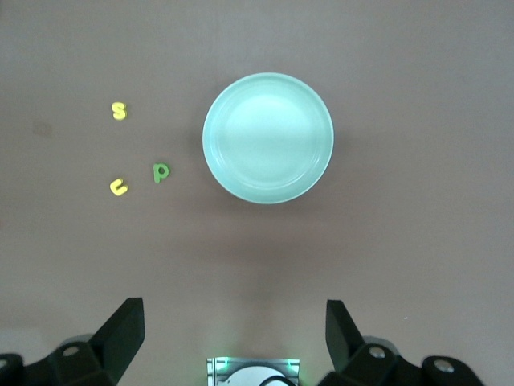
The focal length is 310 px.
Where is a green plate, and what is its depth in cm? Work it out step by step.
Position in the image: (267, 138)
Edges: (202, 138), (333, 138)
Size in pixels = 333 - 202 = 131 px
Actual size: about 19.8 cm
Depth = focal length * actual size / size in pixels = 310 * 19.8 / 131 = 46.9 cm
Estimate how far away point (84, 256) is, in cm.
56.8
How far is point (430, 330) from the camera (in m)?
0.625
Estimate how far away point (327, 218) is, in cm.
54.1
